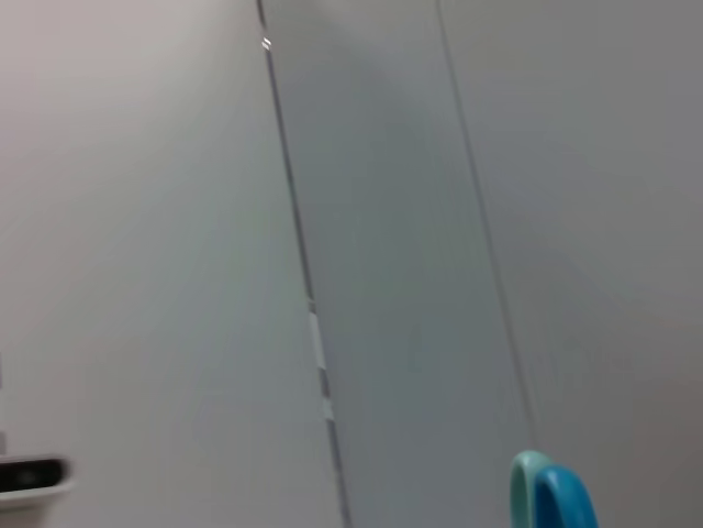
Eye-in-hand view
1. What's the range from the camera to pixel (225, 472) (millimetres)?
853 mm, roughly.
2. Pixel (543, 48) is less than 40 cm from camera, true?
no
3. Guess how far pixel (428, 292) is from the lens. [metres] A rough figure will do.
The depth is 0.68 m.
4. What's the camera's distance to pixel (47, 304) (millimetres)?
I'd say 798 mm.
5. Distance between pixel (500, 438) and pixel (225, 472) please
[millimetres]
Approximately 404 mm.
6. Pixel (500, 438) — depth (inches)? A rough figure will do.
Pixel (500, 438) sits about 24 in away.
